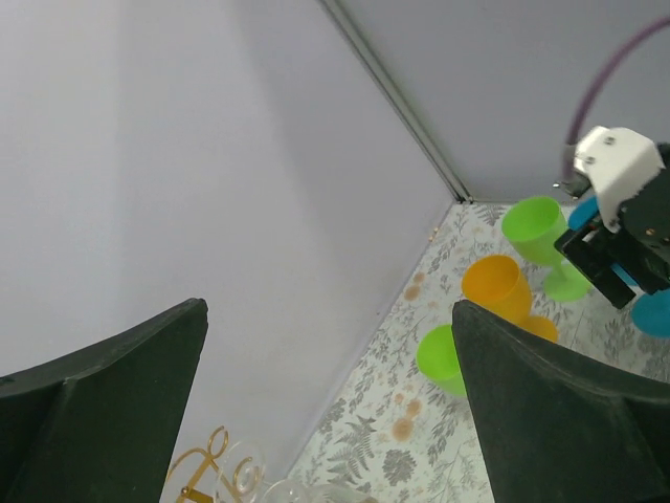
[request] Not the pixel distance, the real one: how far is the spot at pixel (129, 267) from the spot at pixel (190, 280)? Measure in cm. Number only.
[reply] 9.3
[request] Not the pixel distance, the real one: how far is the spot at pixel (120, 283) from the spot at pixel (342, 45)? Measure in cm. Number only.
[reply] 58.3
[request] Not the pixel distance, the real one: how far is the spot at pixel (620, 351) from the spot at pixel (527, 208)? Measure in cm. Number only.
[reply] 23.6
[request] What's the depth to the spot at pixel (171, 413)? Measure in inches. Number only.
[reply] 4.7
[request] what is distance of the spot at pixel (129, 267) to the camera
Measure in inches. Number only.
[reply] 24.0
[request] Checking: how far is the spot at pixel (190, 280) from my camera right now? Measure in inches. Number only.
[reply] 26.1
